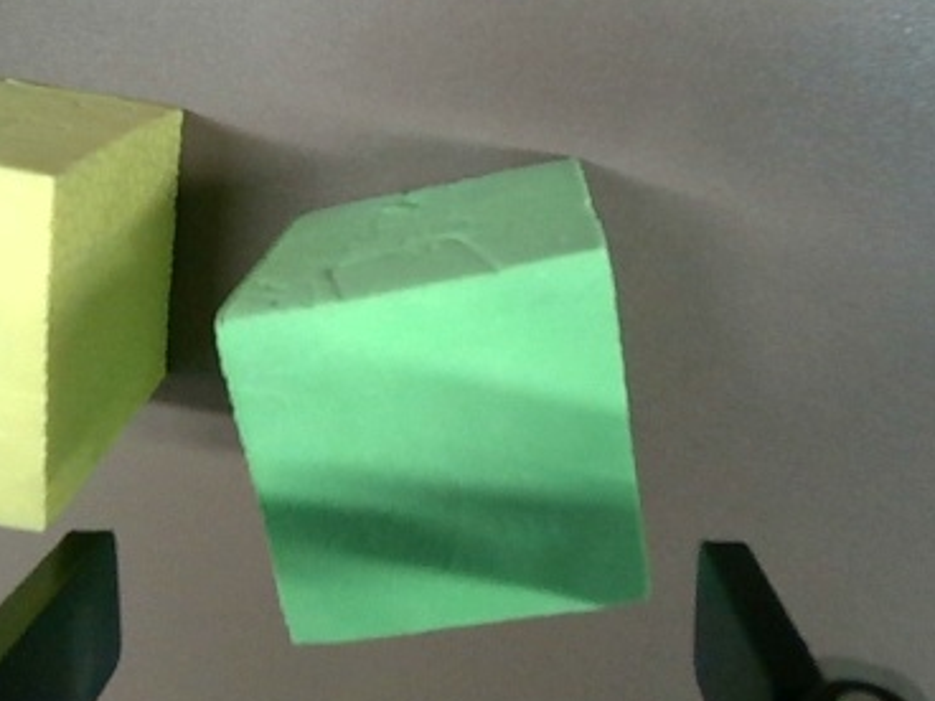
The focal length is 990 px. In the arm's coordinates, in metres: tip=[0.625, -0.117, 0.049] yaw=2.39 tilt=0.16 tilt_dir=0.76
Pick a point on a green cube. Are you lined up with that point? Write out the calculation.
Green cube: pixel (440, 415)
Where the gripper would land: (408, 591)
Error right in the image ≈ 0.007 m
Error up in the image ≈ 0.035 m
Image right, in the arm's axes = (cos(yaw), sin(yaw)) = (cos(2.39), sin(2.39)) = (-0.731, 0.683)
Image up, in the arm's axes = (-sin(yaw), cos(yaw)) = (-0.683, -0.731)
Move = error right × image right + error up × image up = 0.007 × (-0.731, 0.683) + 0.035 × (-0.683, -0.731) = (-0.029, -0.021) m
Target = tip + move = (0.625, -0.117) + (-0.029, -0.021) = (0.596, -0.138) m
Distance to move = √((-0.029)² + (-0.021)²) = 0.036 m
Lined up (within 0.02 m)? 0.036 ≥ 0.02, so no
